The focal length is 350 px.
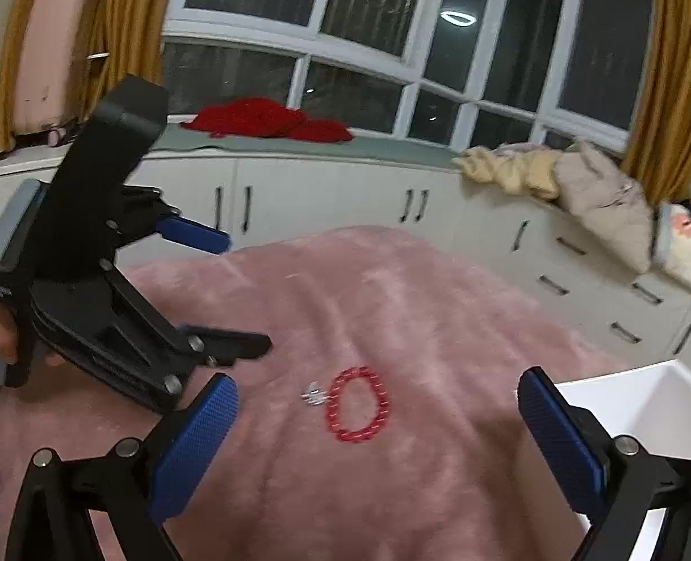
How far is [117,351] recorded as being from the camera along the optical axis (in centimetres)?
12.5

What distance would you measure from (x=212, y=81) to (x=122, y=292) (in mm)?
1427

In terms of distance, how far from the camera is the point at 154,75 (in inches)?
38.10

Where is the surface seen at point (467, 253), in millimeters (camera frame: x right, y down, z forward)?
(558, -124, 1529)

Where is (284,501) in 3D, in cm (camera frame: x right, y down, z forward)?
(-4.5, 15.0, 20.1)

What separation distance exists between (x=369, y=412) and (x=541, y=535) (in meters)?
0.176

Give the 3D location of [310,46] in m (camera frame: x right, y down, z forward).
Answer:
(-0.181, -1.048, 1.309)

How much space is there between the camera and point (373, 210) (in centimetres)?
120.2

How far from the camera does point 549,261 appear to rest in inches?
46.95

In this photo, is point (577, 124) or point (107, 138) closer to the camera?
point (107, 138)

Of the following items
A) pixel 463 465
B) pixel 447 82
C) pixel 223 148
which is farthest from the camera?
pixel 447 82

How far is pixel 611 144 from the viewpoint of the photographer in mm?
1282

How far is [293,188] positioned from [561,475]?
3.264 ft

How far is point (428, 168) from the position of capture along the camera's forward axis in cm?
123.7

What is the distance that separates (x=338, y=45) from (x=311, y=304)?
150.5 centimetres

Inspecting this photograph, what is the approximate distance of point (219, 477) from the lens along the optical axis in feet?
0.686

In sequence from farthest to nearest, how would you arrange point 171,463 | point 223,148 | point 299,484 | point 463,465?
point 223,148, point 463,465, point 299,484, point 171,463

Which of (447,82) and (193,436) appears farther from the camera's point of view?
(447,82)

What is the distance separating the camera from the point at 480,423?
273 millimetres

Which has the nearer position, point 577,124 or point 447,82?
point 577,124

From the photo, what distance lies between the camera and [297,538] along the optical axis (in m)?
0.179

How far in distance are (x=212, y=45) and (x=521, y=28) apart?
182.9cm

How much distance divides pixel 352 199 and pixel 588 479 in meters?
1.112
